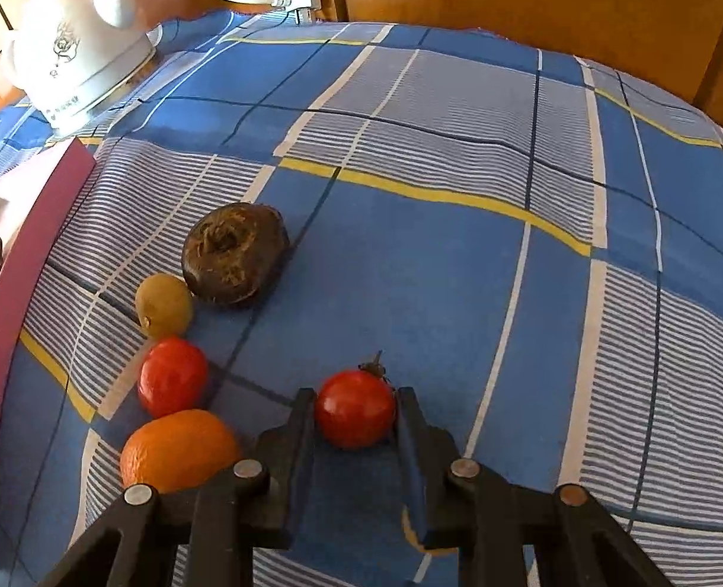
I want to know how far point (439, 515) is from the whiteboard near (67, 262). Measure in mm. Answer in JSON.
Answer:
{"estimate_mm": null}
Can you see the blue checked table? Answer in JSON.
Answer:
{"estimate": true}
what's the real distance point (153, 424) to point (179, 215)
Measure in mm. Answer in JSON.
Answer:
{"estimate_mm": 120}
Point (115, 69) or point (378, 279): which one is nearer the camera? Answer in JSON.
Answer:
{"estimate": "point (378, 279)"}
